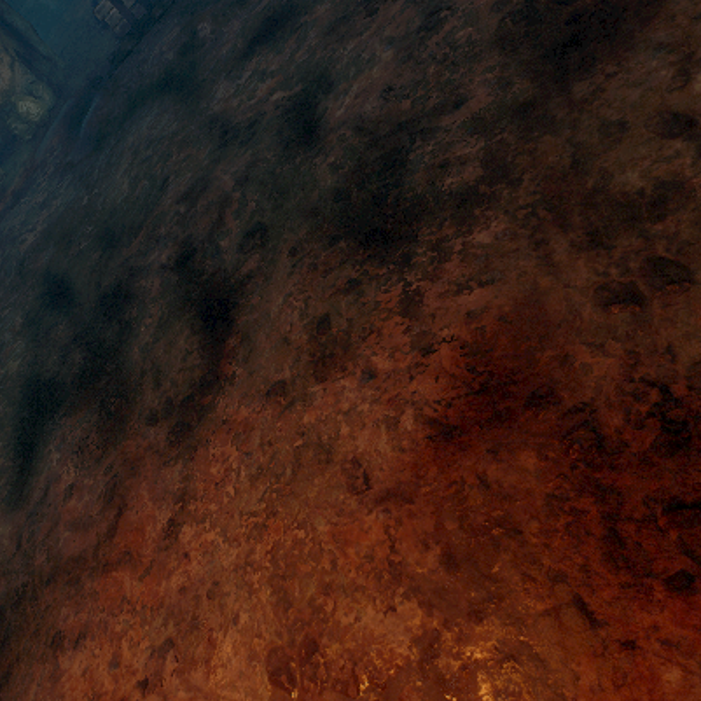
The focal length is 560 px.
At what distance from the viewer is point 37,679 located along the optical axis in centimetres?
315

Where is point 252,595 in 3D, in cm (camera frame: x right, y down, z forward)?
(-50, 123, 270)

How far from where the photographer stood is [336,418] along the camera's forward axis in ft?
9.74

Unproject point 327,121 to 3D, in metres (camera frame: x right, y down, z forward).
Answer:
(-0.22, -1.86, 4.72)

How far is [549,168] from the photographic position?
3.11m

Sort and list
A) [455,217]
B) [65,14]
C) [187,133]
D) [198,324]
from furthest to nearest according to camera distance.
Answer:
1. [65,14]
2. [187,133]
3. [198,324]
4. [455,217]

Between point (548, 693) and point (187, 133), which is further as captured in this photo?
point (187, 133)

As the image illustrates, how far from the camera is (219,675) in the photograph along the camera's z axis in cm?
253

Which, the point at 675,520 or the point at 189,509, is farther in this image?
the point at 189,509

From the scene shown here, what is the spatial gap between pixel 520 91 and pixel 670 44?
2.45 ft

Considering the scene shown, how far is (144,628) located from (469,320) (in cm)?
242

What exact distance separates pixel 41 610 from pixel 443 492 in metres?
2.97

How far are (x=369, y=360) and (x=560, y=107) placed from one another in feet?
5.60

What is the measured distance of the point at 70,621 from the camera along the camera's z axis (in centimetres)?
328

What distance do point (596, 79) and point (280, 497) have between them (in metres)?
2.76

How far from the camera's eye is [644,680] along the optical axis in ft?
5.98

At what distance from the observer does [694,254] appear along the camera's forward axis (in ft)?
7.82

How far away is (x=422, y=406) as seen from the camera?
273 centimetres

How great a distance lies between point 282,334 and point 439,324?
111 centimetres

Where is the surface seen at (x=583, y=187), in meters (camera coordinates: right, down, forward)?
(1.08, -0.76, 2.92)

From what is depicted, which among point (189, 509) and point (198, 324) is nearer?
point (189, 509)

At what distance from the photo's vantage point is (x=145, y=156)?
263 inches

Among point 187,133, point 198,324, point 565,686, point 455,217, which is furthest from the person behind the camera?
point 187,133
